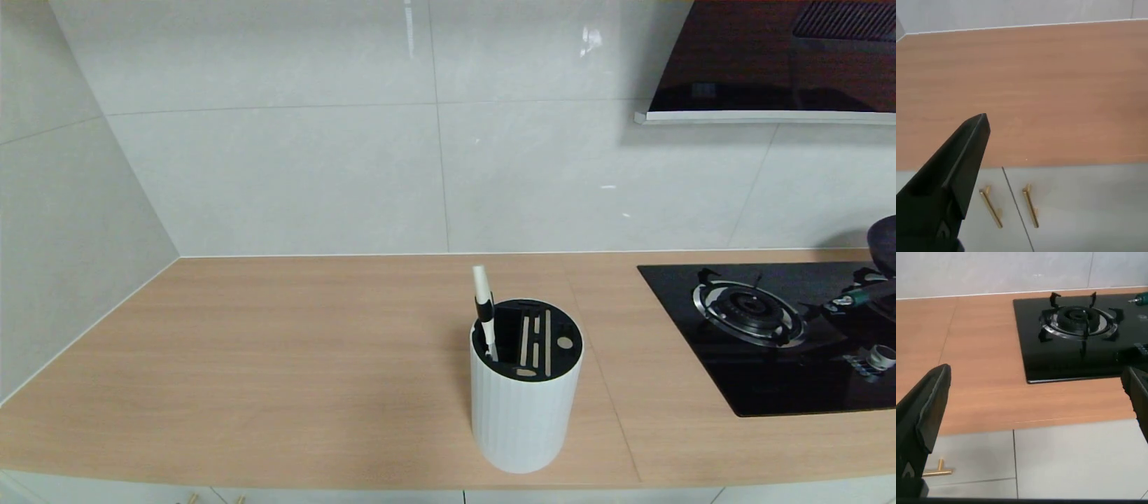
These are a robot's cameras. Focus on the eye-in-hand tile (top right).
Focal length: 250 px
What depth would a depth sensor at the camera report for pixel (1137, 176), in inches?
17 inches
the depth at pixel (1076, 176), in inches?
18 inches
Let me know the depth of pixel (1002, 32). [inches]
34 inches
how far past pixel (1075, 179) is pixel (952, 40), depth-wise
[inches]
16 inches
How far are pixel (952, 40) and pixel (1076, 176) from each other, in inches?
26 inches
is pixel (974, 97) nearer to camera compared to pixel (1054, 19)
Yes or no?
yes
